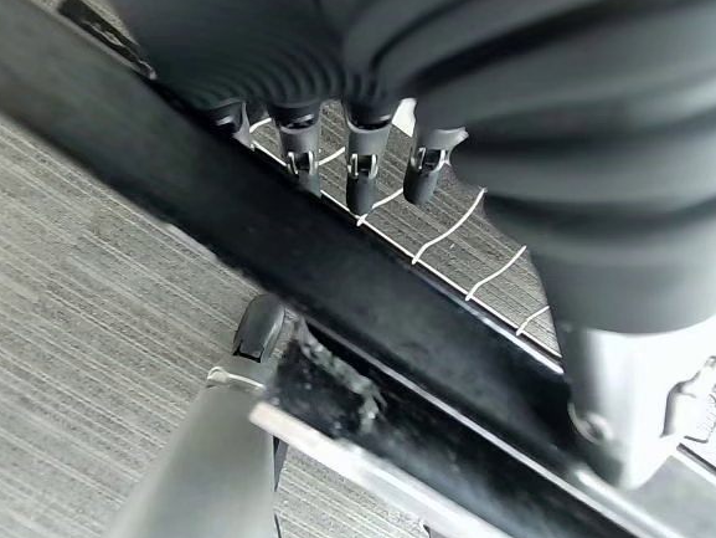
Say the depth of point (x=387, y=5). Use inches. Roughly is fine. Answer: 2 in
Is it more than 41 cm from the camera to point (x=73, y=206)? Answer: Yes
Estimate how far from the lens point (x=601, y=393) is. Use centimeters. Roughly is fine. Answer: 7 cm
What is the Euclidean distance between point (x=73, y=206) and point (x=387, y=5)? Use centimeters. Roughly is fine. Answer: 72 cm
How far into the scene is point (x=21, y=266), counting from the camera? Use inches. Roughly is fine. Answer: 24 in
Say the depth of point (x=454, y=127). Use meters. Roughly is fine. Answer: 0.06 m
